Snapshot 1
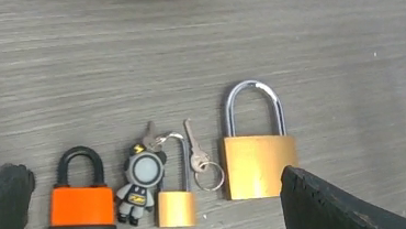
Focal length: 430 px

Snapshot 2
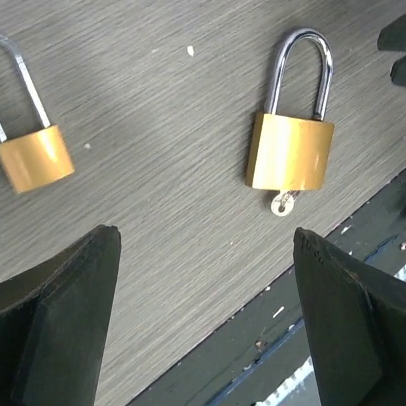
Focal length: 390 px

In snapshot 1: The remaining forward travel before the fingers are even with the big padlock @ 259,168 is 11.2 cm.
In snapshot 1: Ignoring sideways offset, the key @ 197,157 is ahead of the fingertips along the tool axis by 11.9 cm.
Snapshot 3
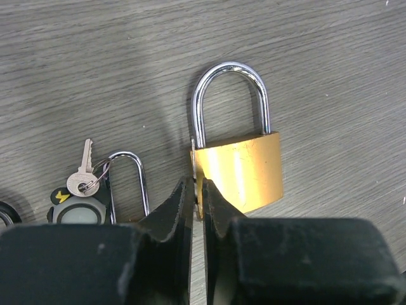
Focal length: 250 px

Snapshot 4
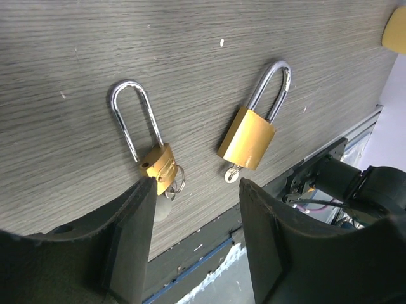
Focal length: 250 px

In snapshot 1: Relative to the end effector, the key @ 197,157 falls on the right.
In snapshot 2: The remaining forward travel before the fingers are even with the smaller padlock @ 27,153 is 5.0 cm.
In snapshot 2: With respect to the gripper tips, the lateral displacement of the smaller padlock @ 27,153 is 8.6 cm left.
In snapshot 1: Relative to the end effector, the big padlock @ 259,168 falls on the right.
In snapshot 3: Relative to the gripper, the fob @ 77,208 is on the left.
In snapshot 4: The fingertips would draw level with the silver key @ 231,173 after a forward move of 6.4 cm.
